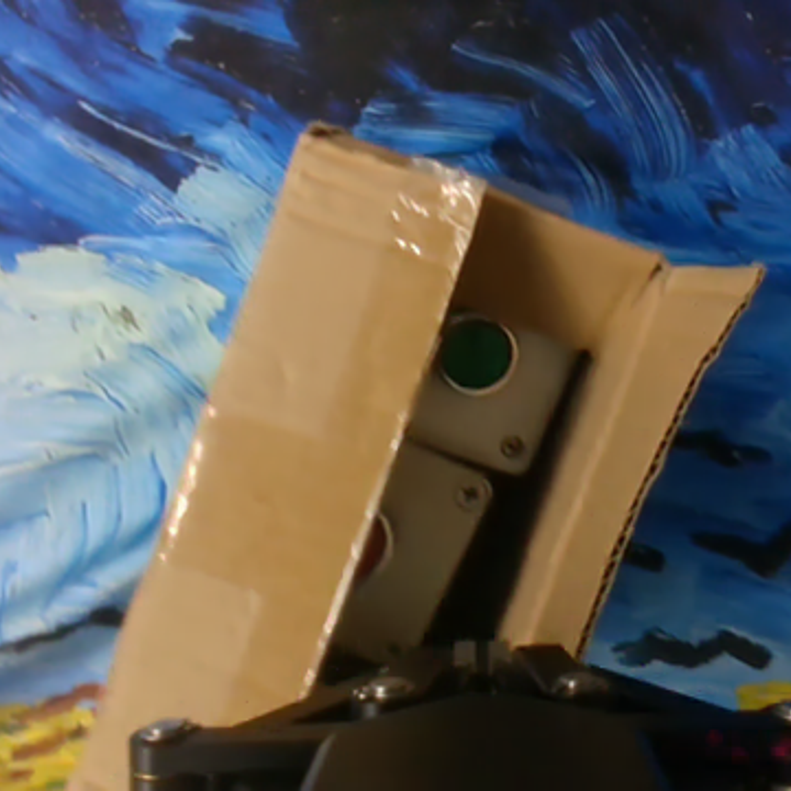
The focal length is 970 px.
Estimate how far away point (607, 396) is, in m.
0.291
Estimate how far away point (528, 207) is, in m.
0.282
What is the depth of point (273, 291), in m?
0.275
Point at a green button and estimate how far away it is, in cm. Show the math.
Pixel: (475, 354)
Edges: (466, 392), (487, 318)
Span in the image = √((487 − 466)² + (392 − 318)²) = 77 px
Actual span ≈ 2.7 cm
Distance = focal length × actual span ÷ span in the image = 970 × 2.7 ÷ 77 = 34.0 cm
